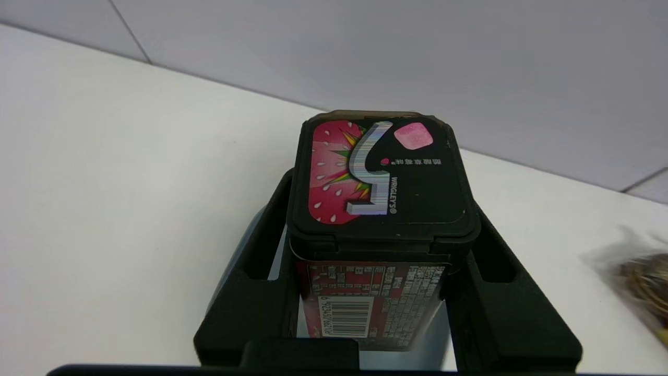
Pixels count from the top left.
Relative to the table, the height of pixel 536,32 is 11.2 centimeters.
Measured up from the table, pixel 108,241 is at 0.0 centimeters.
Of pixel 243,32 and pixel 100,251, pixel 243,32 is higher.
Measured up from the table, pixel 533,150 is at 2.0 centimeters.
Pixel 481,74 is 7.7 centimeters above the table.
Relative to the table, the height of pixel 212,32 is 5.5 centimeters.
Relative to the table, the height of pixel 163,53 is 1.7 centimeters.
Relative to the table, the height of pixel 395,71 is 6.1 centimeters.
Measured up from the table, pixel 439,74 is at 6.8 centimeters.
